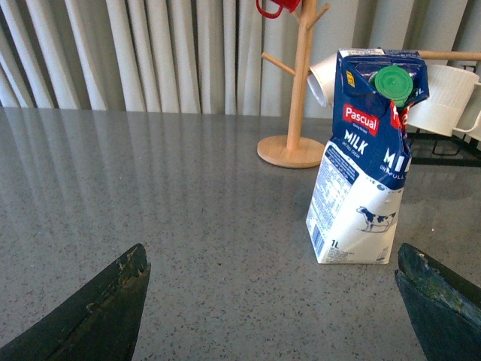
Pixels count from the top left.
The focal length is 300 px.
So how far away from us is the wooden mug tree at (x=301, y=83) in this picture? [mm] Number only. 462
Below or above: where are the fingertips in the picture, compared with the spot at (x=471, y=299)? above
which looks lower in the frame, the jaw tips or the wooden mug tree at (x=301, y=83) the jaw tips
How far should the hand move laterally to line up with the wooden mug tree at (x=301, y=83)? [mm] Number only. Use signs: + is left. -85
